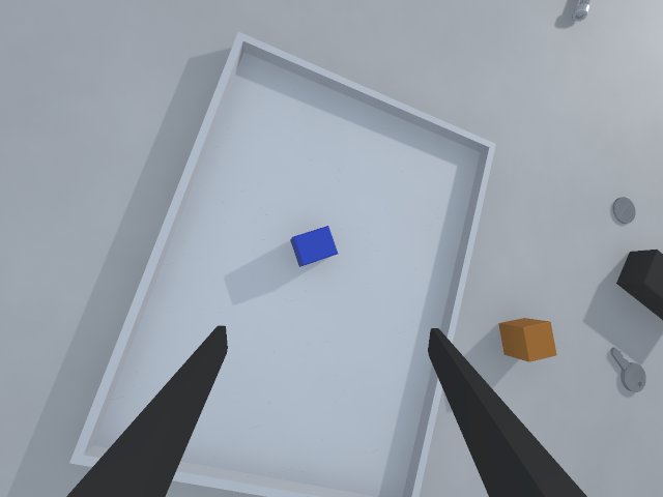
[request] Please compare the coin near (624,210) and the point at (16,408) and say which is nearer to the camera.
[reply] The point at (16,408).
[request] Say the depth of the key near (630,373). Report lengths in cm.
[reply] Somewhere near 29 cm.
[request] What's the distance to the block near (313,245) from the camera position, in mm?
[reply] Roughly 215 mm.
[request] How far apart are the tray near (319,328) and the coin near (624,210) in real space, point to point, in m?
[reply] approx 0.31 m
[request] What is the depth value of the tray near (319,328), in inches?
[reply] I'd say 9 in.
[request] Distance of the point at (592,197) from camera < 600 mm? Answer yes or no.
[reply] Yes
